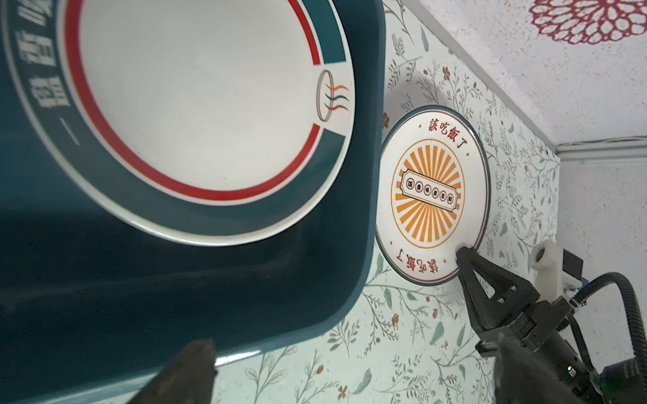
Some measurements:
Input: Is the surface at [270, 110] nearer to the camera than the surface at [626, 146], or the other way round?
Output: The surface at [270, 110]
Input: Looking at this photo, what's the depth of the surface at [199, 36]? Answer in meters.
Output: Around 0.191 m
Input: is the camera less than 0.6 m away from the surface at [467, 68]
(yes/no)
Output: Yes
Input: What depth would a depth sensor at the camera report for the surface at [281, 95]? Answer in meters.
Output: Around 0.224 m
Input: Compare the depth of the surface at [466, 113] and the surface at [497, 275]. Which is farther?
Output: The surface at [466, 113]
